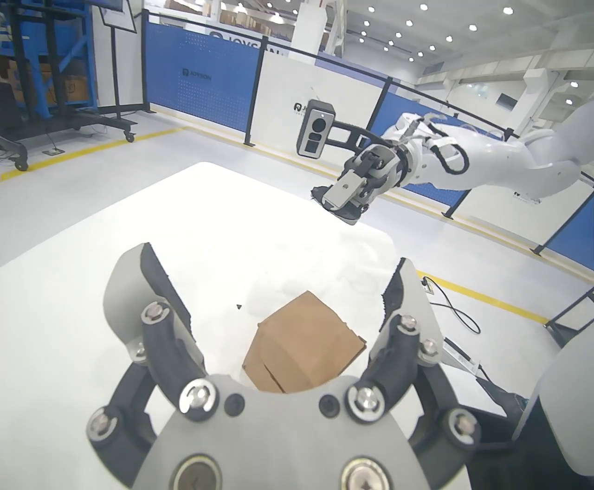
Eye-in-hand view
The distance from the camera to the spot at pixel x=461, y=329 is 134.2 cm.
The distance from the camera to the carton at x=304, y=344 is 19.5 cm.
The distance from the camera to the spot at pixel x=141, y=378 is 7.2 cm.
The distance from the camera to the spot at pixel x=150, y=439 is 6.1 cm.
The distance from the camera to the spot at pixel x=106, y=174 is 154.9 cm.
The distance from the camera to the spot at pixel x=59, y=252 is 27.9 cm.
